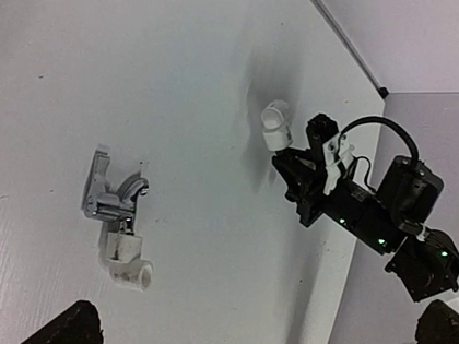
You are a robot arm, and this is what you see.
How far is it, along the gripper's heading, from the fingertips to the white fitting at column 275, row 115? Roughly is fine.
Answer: I'd say 17 in.
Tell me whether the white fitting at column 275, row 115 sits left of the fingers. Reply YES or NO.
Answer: NO
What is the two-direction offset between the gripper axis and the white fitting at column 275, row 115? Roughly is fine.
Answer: Move the gripper 1 in right and 5 in down.
